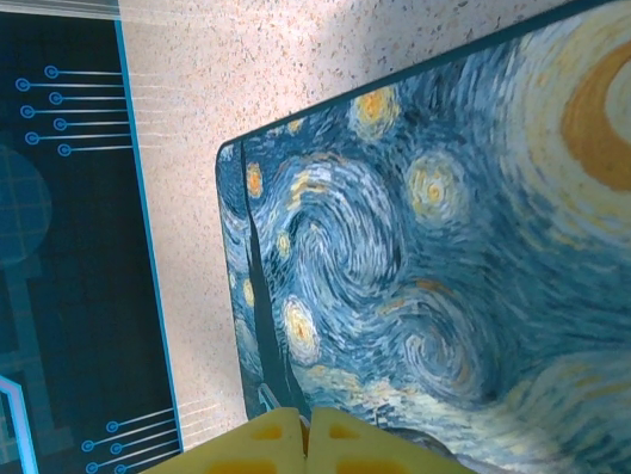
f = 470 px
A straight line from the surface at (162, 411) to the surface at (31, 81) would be 53 centimetres long.
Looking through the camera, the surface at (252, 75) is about 32 centimetres away.
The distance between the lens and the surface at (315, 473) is 6 centimetres.
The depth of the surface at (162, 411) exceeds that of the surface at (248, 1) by 43 centimetres.
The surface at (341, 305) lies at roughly 13 centimetres from the camera.
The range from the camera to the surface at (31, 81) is 65 centimetres.
